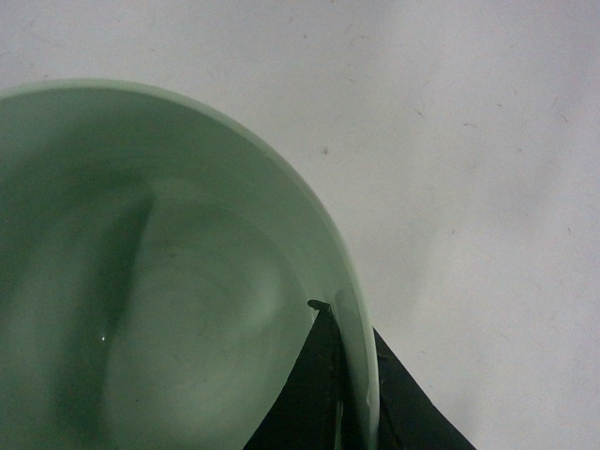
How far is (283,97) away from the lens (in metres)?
0.11

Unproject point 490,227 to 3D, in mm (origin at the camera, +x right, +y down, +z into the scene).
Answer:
(59, -2, 122)

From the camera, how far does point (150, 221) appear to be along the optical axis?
0.360 feet

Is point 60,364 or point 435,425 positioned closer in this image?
point 435,425

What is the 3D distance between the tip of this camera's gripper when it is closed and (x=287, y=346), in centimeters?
2.3

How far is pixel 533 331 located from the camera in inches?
4.95

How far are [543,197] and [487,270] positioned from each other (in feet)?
0.10

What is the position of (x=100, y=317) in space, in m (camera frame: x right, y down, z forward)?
(-0.062, 0.025, 0.111)

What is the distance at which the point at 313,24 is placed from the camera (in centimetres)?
11.7

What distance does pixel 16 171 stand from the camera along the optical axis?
91 millimetres

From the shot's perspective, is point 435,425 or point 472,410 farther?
point 472,410

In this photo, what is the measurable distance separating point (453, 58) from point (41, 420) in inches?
6.43

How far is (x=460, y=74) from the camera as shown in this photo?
120mm

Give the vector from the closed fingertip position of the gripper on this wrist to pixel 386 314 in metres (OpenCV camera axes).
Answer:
(0.015, 0.003, 0.018)

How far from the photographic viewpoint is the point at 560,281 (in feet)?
0.41

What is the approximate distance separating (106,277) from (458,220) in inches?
4.33

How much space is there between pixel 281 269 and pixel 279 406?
50 mm

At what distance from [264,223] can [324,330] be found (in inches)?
1.53

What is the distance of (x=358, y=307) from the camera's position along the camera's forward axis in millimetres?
77

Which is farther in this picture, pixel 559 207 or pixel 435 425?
pixel 559 207

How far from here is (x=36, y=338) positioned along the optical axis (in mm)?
104

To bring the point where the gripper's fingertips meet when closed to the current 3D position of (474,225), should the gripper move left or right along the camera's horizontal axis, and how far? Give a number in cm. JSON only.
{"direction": "right", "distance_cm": 4.4}

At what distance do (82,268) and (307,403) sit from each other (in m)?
0.08

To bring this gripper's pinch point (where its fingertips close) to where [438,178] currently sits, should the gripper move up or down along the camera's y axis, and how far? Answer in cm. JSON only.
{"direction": "up", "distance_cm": 4.0}

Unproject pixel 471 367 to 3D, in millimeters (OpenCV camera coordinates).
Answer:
(53, 45, 124)
